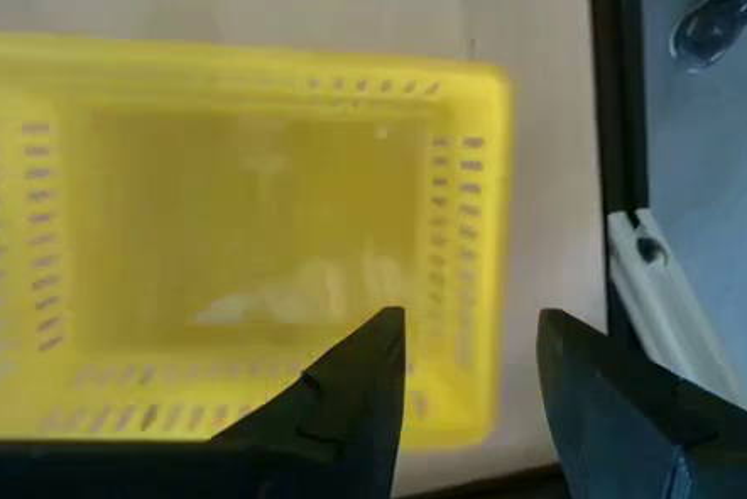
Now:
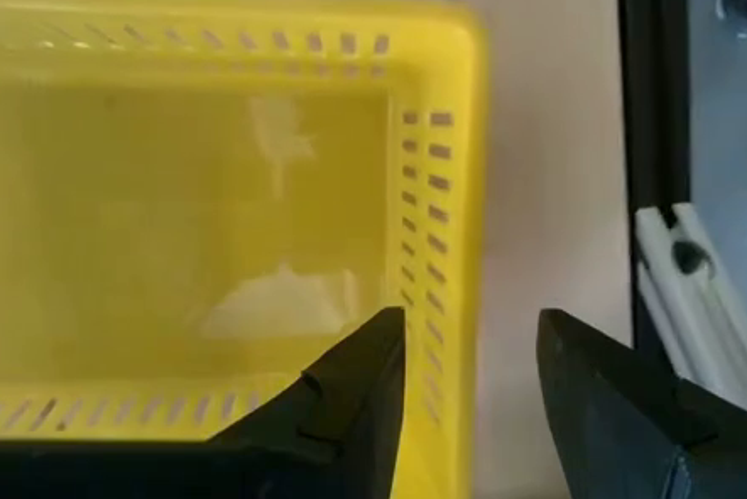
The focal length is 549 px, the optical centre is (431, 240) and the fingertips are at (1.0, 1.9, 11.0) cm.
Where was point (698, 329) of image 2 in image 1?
[661, 310]
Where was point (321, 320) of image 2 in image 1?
[362, 298]
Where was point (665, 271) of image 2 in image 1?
[631, 261]
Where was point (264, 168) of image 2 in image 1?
[320, 179]
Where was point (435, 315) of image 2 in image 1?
[466, 287]
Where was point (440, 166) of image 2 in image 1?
[469, 174]
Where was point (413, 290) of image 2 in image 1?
[443, 270]
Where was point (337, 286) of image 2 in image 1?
[377, 270]
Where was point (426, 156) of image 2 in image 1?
[457, 170]
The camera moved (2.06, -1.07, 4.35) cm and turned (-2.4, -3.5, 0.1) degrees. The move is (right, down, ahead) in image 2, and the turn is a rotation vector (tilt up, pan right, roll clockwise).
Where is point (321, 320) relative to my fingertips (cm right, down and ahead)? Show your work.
In image 1: (362, 298)
Lens distortion: small
Corrected for the turn = (362, 298) rotated by (2.4, 3.5, -0.1) degrees = (396, 275)
Shift in x = 396 - 321 = 75 px
Pixels from centre = 396 - 431 = -35 px
Depth = (focal length * move right - pixels from centre * move ahead) / shift = (549 * 2.06 - (-35) * 4.35) / 75 = (1130.94 - (-152.25)) / 75 = 1283.19 / 75 = 17.1 cm
Right of the camera = (x - centre x) * depth / focal length = (321 - 431) * 17.1 / 549 = -3.4 cm
Down from the camera = (y - centre y) * depth / focal length = (320 - 240) * 17.1 / 549 = 2.5 cm
Offset = (right, down, depth) - fingertips = (-3.4, 2.5, 17.1) - (1.0, 1.9, 11.0) = (-4.4, 0.6, 6.1) cm
Is that point where the fingertips would close? no
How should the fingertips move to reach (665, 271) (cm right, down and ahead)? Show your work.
In image 1: (631, 261)
Lens distortion: small
Corrected for the turn = (631, 261) rotated by (2.4, 3.5, -0.1) degrees = (670, 238)
Shift in y = 238 - 271 = -33 px
Pixels from centre = 238 - 240 = -2 px
Depth = (focal length * move down - pixels from centre * move ahead) / shift = (549 * (-1.07) - (-2) * 4.35) / (-33) = (-587.43 - (-8.7)) / (-33) = -578.73 / (-33) = 17.5 cm
Right of the camera = (x - centre x) * depth / focal length = (665 - 431) * 17.5 / 549 = 7.5 cm
Down from the camera = (y - centre y) * depth / focal length = (271 - 240) * 17.5 / 549 = 1.0 cm
Offset = (right, down, depth) - fingertips = (7.5, 1.0, 17.5) - (1.0, 1.9, 11.0) = (6.5, -0.9, 6.5) cm
Is that point where the fingertips would close? no
